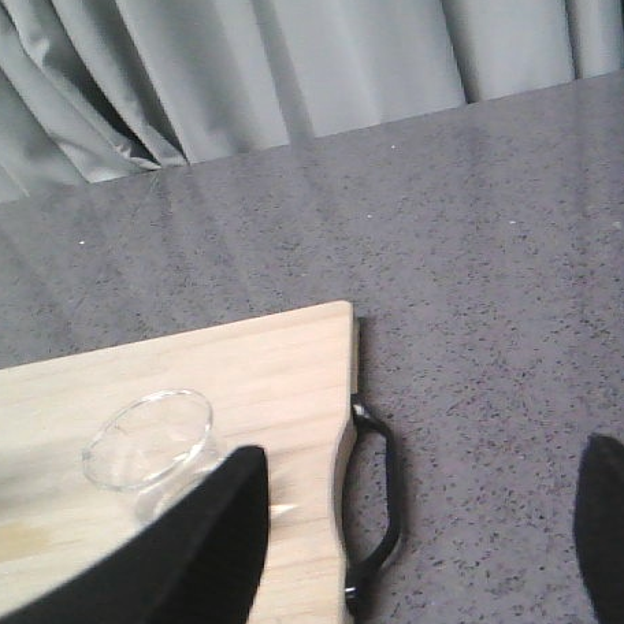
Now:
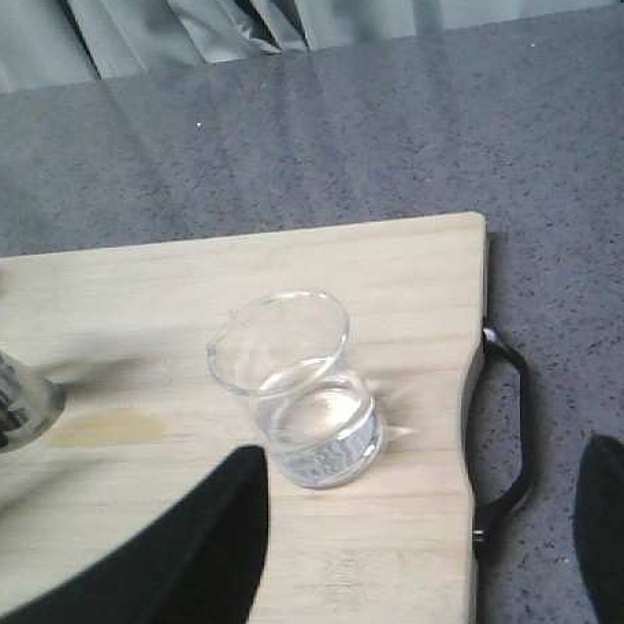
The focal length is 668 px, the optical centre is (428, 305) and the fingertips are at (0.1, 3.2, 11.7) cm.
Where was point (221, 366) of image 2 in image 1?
[97, 469]
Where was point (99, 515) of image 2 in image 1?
out of view
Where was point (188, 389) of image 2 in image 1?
[74, 497]
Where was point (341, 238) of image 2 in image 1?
[219, 337]
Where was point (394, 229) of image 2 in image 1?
[268, 323]
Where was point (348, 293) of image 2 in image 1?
[227, 388]
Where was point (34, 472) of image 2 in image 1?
out of view
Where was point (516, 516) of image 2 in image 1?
[387, 571]
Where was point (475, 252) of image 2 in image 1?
[343, 337]
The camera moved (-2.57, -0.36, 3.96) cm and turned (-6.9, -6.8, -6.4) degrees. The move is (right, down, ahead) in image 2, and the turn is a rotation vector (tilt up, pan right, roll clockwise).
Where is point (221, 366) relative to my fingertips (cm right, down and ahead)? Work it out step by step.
Same point in image 1: (97, 469)
Lens distortion: small, but the point shifts too little to triangulate reliably
Depth ≈ 22.7 cm
Right of the camera = (x − centre x) × depth ÷ focal length = (221 − 428) × 22.7 ÷ 668 = -7.0 cm
Down from the camera = (y − centre y) × depth ÷ focal length = (366 − 305) × 22.7 ÷ 668 = 2.1 cm
From the fingertips = (right, down, depth) − fingertips = (-7.0, 2.1, 22.7) − (0.1, 3.2, 11.7) = (-7.1, -1.1, 11.0) cm
If I closed now, would that point be between the fingertips? no
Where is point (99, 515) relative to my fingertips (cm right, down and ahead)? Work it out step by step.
Same point in image 1: out of view, so can't triangulate
Depth ≈ 26.1 cm
Right of the camera ≈ -12.7 cm
Down from the camera ≈ 8.1 cm
From the fingertips = (right, down, depth) − fingertips = (-12.7, 8.1, 26.1) − (0.1, 3.2, 11.7) = (-12.8, 4.9, 14.4) cm
If I closed now, would that point be between the fingertips? no
